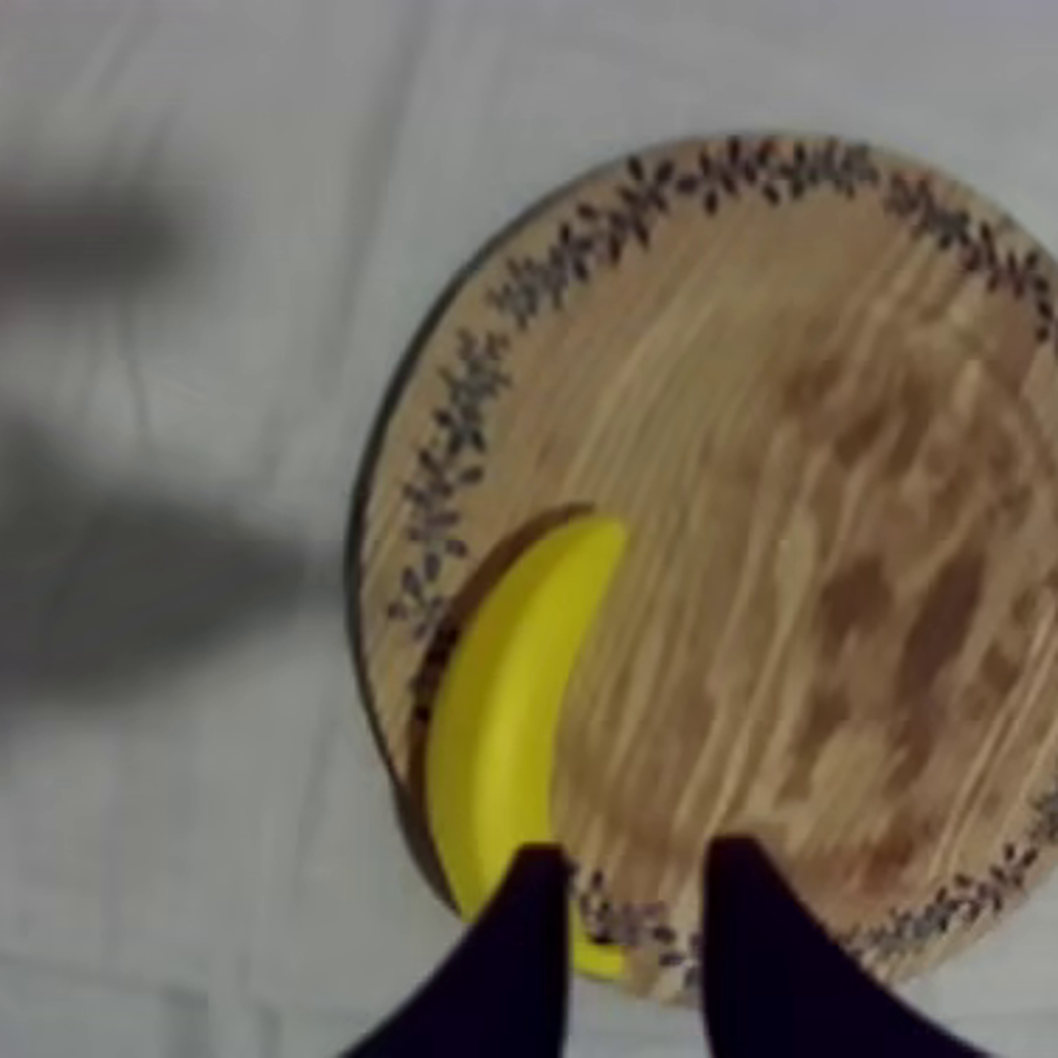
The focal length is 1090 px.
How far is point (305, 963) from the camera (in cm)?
34.6
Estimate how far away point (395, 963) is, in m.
0.355
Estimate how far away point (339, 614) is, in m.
0.352
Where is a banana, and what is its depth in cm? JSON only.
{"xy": [510, 662], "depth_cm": 34.4}
